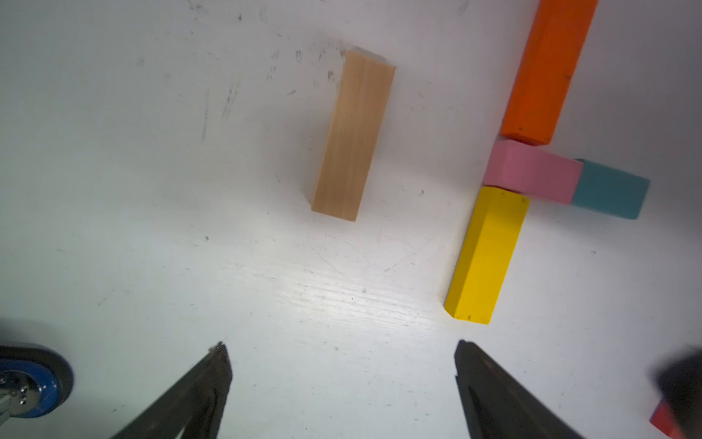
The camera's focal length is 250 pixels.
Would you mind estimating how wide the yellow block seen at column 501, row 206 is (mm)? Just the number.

32

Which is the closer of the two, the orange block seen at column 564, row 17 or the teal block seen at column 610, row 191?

orange block

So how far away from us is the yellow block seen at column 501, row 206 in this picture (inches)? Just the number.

6.3

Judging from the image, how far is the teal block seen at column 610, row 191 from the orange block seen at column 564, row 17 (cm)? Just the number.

11.1

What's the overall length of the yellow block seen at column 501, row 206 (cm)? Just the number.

8.7

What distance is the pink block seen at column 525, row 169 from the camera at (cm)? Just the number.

15.9

